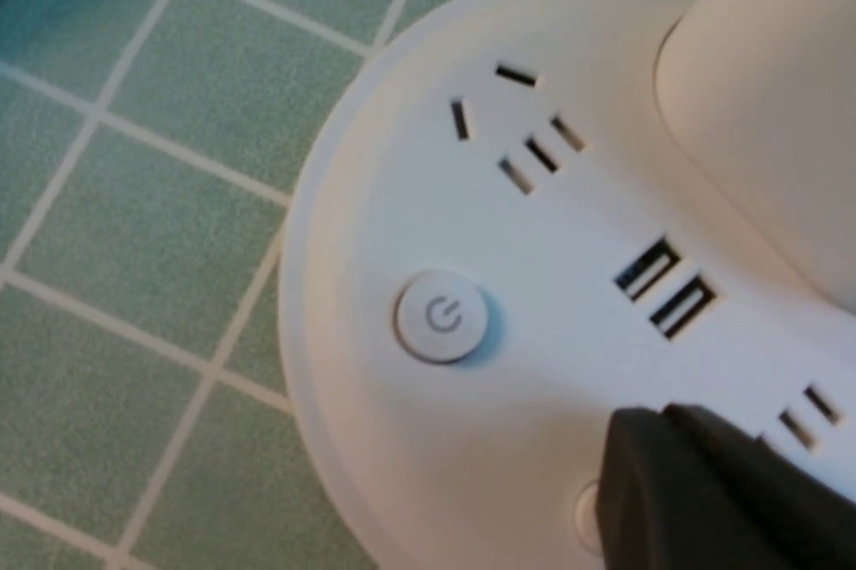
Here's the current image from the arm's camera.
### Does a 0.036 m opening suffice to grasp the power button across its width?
yes

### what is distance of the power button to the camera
0.128 m

